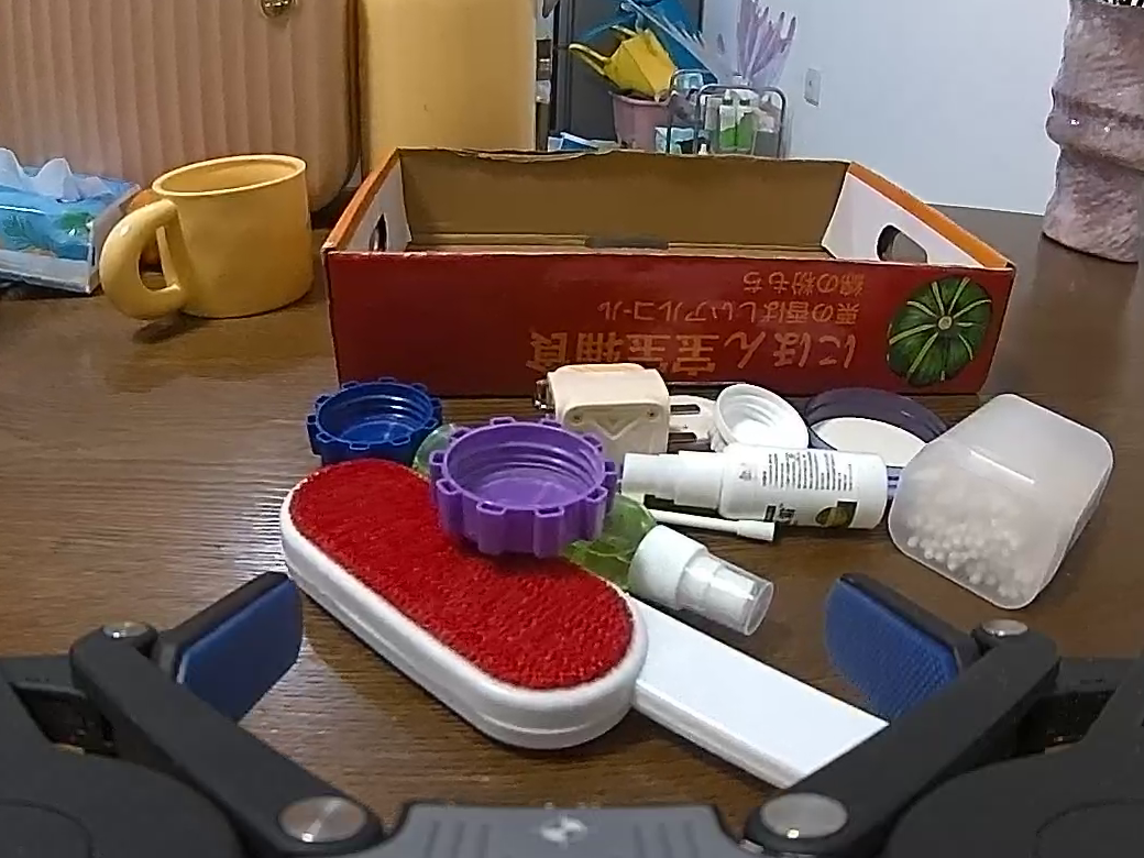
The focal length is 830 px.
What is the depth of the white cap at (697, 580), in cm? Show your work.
Actual span ≈ 4.3 cm
Opposite edges: (636, 554), (766, 610)
Span in the image = √((766 - 636)² + (610 - 554)²) = 142 px
Distance = focal length · actual span / span in the image = 830 · 4.3 / 142 = 25.1 cm
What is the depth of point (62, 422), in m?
0.341
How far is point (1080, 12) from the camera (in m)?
0.589
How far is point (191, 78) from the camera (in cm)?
53.4
